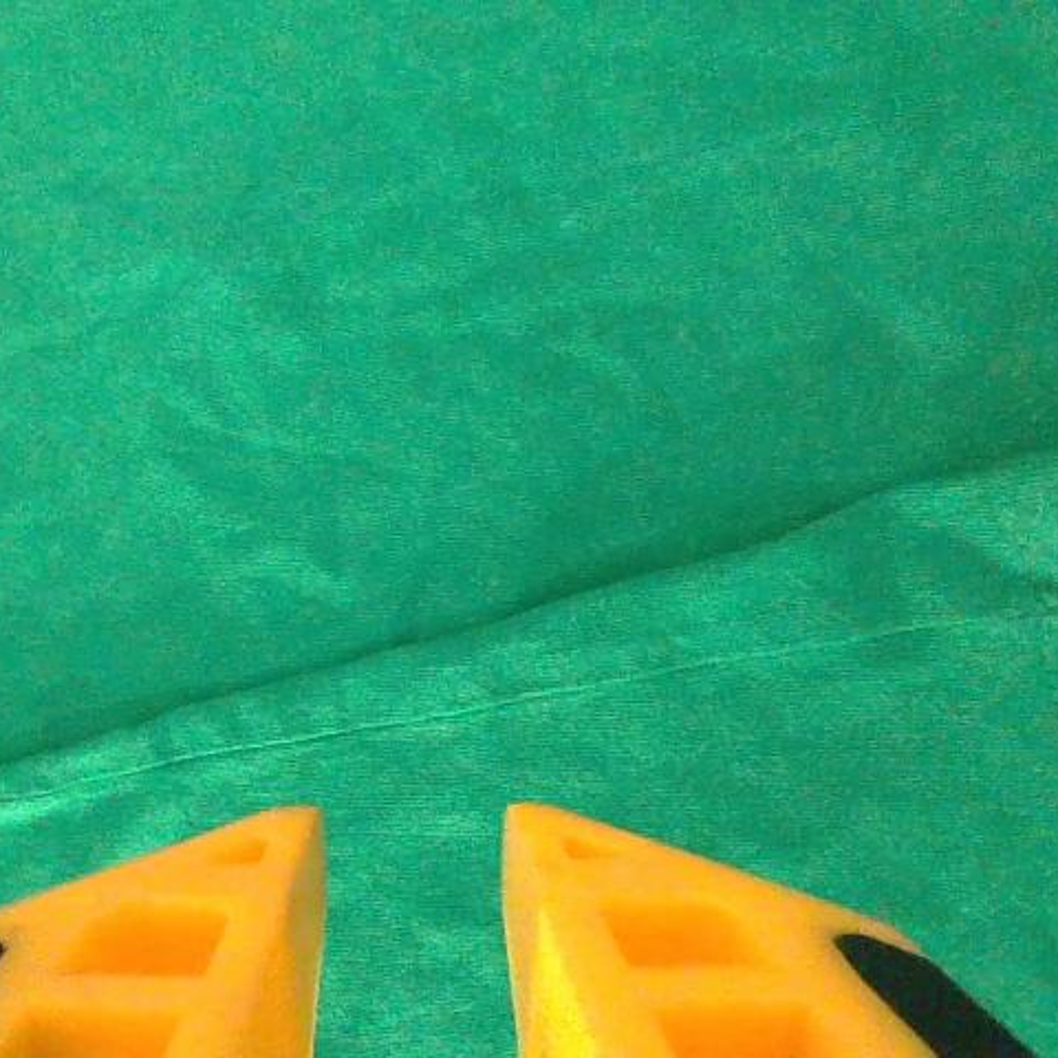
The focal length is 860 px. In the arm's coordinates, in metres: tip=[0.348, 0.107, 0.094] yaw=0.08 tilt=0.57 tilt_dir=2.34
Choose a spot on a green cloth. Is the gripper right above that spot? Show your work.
Green cloth: at (404, 417)
Going straight down, the gripper lands at: (561, 698)
Error right in the picture ≈ -0.031 m
Error up in the picture ≈ 0.055 m
Picture right, in the arm's axes = (cos(yaw), sin(yaw)) = (cos(0.08), sin(0.08)) = (0.997, 0.080)
Picture up, in the arm's axes = (-sin(yaw), cos(yaw)) = (-0.080, 0.997)
Move = error right × picture right + error up × picture up = -0.031 × (0.997, 0.080) + 0.055 × (-0.080, 0.997) = (-0.035, 0.052) m
Goal = tip + move = (0.348, 0.107) + (-0.035, 0.052) = (0.313, 0.159) m
Distance to move = √((-0.035)² + 0.052²) = 0.063 m
Lined up (within 0.02 m)? 0.063 ≥ 0.02, so no
